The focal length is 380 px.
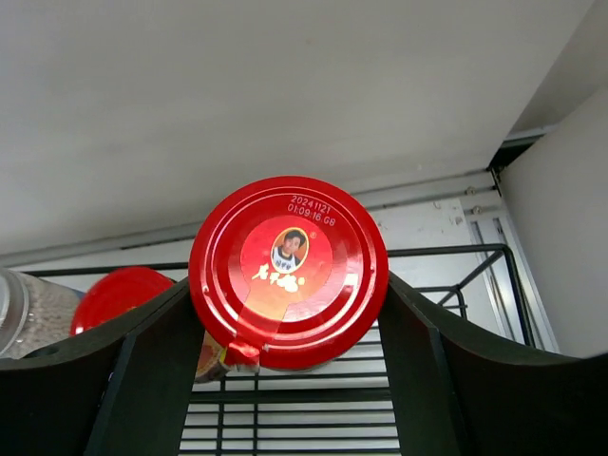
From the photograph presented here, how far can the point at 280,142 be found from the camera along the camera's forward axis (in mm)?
401

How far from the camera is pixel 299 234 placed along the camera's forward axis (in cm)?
12.7

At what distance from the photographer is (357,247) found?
12.6 centimetres

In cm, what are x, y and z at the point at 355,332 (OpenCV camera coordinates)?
(1.6, 3.2, 11.8)

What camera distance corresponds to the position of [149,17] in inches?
9.90

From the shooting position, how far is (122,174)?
1.363ft

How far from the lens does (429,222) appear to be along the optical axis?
503 mm

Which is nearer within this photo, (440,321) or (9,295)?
(440,321)

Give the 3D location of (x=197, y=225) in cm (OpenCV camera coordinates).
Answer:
(-15.5, -0.7, 53.4)

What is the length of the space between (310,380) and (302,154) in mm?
262

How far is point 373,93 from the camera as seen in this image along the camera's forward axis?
34.8 cm

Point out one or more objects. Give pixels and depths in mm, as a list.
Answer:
- red cap (287,271): 123 mm

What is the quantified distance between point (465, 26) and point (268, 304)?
11.12 inches

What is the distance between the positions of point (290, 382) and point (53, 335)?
0.27 metres

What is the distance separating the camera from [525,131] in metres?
0.45

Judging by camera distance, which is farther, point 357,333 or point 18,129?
point 18,129

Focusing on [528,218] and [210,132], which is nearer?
[210,132]

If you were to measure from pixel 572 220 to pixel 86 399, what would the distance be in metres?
0.45
